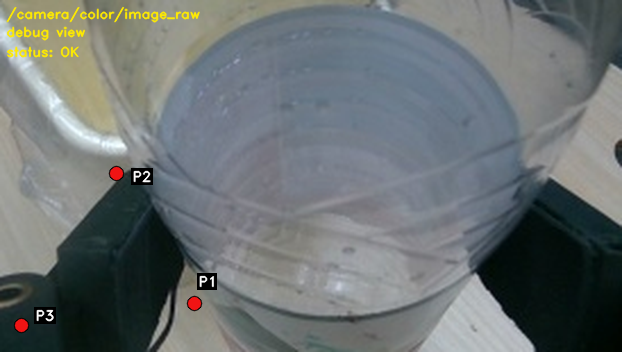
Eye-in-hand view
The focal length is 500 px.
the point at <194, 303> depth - 28.6 centimetres
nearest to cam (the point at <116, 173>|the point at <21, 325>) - the point at <21, 325>
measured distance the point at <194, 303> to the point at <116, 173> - 13.8 centimetres
